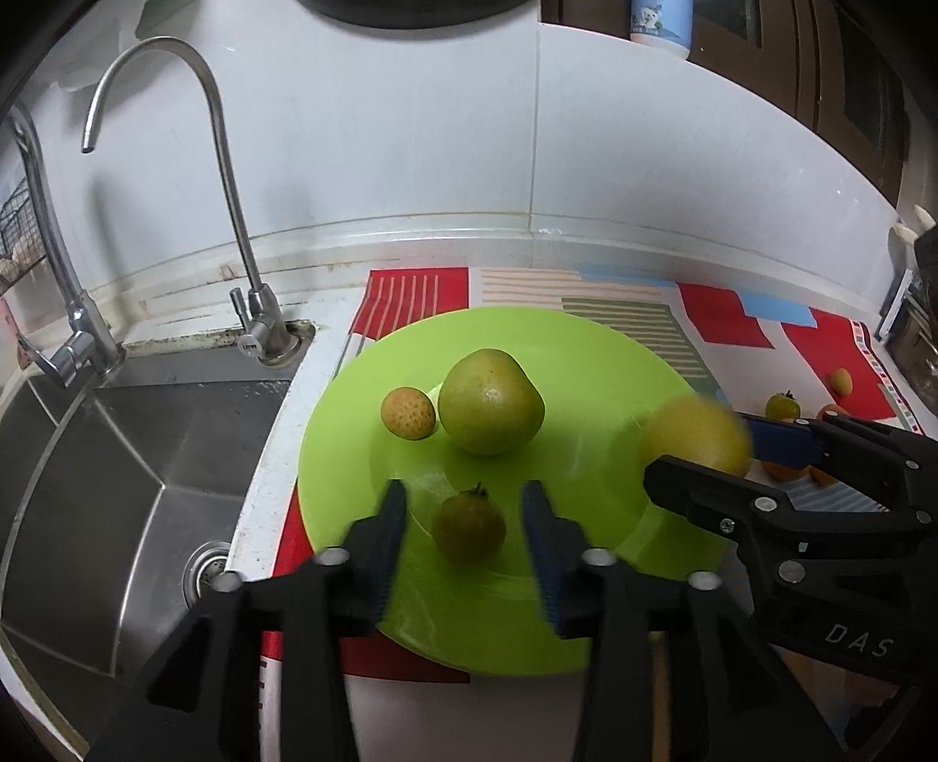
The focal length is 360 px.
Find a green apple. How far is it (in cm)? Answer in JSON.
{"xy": [489, 401], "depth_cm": 15.3}
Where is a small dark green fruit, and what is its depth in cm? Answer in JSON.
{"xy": [469, 527], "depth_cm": 12.7}
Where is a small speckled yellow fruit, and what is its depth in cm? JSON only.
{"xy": [407, 412], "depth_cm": 17.2}
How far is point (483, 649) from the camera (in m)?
0.10
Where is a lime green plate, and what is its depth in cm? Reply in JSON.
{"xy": [586, 363], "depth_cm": 22.1}
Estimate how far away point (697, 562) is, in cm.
12.1
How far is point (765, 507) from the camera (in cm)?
7.1
